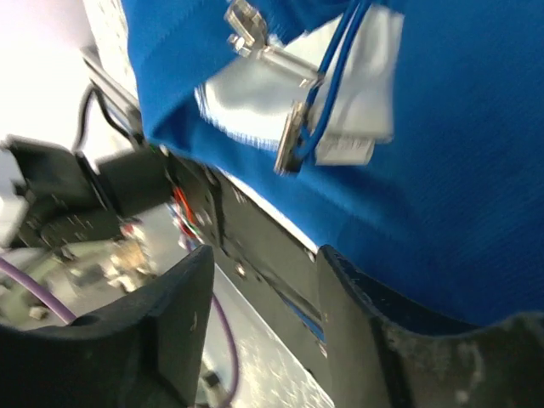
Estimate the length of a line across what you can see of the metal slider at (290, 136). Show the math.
Real span ≈ 2.3 cm
Endpoints: (287, 173), (294, 103)
Apparent span = sqrt((294 - 287)^2 + (173 - 103)^2) = 70 px
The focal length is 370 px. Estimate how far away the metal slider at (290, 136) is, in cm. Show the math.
Distance from the camera = focal length * real span / apparent span = 370 * 2.3 / 70 = 12.2 cm
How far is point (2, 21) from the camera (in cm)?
47.4
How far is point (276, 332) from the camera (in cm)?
30.6
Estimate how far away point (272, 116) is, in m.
0.148
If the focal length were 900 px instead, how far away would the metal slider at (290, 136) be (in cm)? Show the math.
Distance from the camera = focal length * real span / apparent span = 900 * 2.3 / 70 = 29.6 cm
